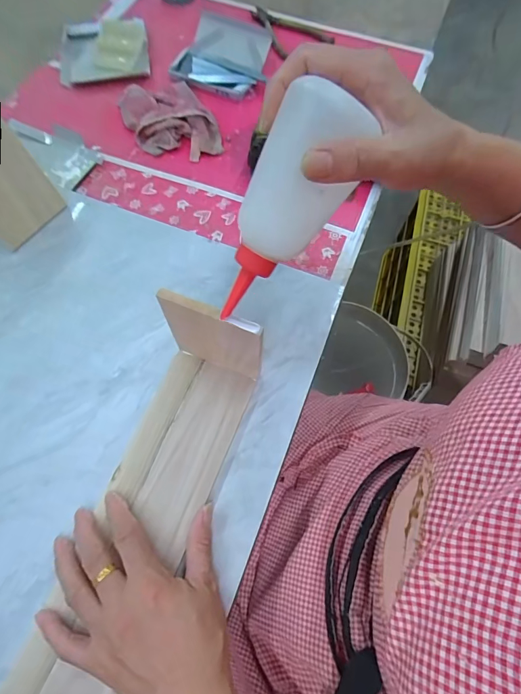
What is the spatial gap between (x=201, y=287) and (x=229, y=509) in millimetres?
234

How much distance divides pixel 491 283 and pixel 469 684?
0.562 m

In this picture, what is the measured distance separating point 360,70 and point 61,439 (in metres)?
0.376

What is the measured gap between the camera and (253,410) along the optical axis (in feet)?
1.251

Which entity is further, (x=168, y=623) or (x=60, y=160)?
(x=60, y=160)

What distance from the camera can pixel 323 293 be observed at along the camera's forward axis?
439mm

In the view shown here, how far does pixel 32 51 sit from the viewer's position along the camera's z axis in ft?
2.025

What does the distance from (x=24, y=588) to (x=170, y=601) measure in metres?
0.138

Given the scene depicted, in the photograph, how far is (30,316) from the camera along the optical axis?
415 millimetres

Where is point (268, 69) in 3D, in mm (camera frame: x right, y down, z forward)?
(13, -466, 643)

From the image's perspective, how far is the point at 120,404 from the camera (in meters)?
0.381

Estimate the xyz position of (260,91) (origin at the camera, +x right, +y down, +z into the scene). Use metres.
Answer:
(0.001, -0.393, 0.591)

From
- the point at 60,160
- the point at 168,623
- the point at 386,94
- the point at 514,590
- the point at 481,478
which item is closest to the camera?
the point at 514,590

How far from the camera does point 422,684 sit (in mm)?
160

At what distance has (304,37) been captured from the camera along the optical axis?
0.665m

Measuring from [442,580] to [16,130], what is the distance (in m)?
0.694

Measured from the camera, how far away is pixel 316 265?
46.2cm

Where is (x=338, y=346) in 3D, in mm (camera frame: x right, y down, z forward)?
(238, -1, 1167)

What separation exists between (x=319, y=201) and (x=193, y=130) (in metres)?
0.387

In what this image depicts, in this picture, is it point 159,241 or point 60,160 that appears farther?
point 60,160

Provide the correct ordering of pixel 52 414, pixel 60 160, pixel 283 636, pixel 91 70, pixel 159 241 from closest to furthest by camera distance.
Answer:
1. pixel 283 636
2. pixel 52 414
3. pixel 159 241
4. pixel 60 160
5. pixel 91 70

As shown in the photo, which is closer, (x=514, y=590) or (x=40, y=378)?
(x=514, y=590)

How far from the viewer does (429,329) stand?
2.564 feet
